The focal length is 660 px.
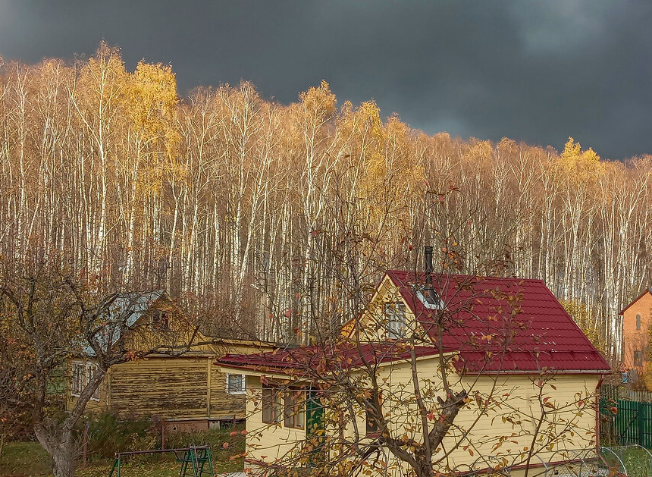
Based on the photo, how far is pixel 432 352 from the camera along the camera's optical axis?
15.2 meters

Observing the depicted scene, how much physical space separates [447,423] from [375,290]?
1365 millimetres

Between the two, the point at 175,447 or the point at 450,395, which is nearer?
the point at 450,395

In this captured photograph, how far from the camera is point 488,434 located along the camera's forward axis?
16.2 meters

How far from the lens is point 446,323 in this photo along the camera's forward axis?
26.3 feet

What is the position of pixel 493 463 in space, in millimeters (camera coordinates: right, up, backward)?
(4186, -5637, -16333)

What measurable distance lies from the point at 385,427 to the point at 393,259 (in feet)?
6.06

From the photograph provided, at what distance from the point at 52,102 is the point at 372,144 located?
20467 mm

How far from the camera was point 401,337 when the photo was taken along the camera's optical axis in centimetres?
606

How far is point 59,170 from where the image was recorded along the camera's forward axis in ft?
133

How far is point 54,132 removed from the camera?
39.3m

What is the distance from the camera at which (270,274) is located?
43192mm

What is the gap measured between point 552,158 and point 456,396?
194ft

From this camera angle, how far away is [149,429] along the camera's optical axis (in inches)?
914

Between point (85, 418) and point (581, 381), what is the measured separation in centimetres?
1582

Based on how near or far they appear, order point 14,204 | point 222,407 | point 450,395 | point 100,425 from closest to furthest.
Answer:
point 450,395
point 100,425
point 222,407
point 14,204

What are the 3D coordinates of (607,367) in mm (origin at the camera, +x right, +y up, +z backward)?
(8008, -3663, -18481)

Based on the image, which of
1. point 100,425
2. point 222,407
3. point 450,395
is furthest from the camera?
point 222,407

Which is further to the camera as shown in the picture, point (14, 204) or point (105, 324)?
point (14, 204)

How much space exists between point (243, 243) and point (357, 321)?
41.6 metres

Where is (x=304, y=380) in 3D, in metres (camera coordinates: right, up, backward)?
(-0.20, -1.34, -6.22)

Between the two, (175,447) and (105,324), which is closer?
(105,324)

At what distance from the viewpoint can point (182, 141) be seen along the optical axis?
45739 millimetres
